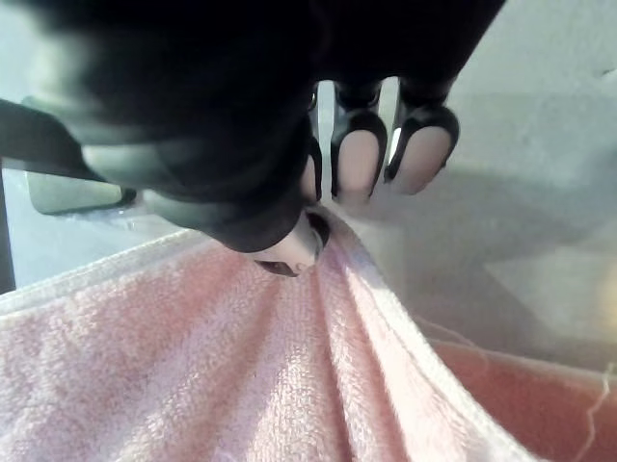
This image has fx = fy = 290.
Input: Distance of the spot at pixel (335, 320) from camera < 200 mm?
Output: Yep.
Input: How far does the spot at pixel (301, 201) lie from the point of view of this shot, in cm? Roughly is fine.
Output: 8 cm.
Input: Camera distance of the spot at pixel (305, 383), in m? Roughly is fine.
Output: 0.11 m.
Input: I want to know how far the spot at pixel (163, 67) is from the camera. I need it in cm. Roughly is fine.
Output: 4 cm.
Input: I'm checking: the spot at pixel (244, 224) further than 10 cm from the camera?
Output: Nope.
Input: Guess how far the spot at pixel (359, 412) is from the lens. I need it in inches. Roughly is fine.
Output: 4 in.
